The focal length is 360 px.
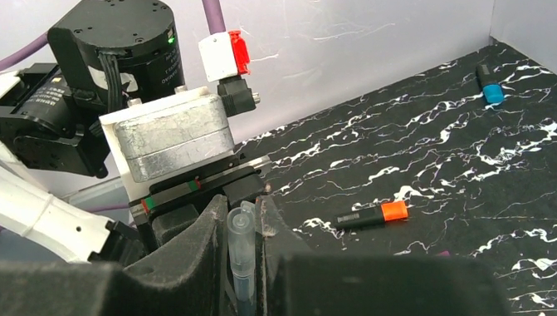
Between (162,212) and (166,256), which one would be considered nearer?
(166,256)

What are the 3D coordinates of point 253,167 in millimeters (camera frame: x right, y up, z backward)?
(-14, -5, -196)

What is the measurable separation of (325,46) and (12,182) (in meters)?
0.55

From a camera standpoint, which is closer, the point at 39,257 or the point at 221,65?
the point at 221,65

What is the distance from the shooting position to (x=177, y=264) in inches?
2.95

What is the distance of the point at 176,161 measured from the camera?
0.447ft

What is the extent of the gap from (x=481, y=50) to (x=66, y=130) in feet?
2.57

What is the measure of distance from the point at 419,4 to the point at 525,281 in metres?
0.51

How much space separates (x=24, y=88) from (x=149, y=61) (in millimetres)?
151

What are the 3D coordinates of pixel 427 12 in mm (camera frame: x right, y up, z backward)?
(288, 281, -710)

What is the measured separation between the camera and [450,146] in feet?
1.99

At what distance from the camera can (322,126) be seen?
71.9 cm

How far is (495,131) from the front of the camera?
605mm

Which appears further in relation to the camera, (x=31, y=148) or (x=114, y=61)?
(x=31, y=148)

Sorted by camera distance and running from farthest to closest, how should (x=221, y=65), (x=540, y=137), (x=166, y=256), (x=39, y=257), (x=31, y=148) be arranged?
1. (x=39, y=257)
2. (x=540, y=137)
3. (x=31, y=148)
4. (x=221, y=65)
5. (x=166, y=256)

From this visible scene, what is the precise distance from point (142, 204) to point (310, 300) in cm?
16.1

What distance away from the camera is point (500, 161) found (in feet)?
1.85

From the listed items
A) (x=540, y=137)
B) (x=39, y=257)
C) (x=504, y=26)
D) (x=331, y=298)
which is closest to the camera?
(x=331, y=298)

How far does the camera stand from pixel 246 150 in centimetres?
72.9

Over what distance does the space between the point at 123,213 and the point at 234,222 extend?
25.61 inches

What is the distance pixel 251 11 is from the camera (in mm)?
612

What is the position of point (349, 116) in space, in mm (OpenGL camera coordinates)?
(139, 81, -719)

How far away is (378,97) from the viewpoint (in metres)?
0.73
